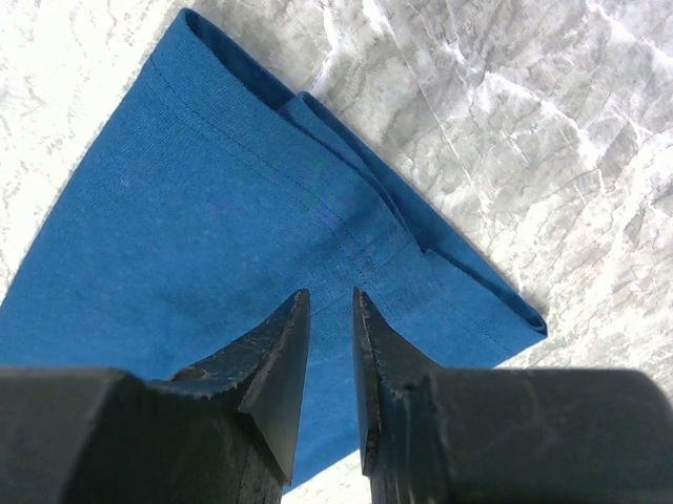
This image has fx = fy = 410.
fingertips to the navy fabric at (223, 194) along approach axis = 1.7 inches.
the navy fabric at (223, 194) left/right of gripper = Left.
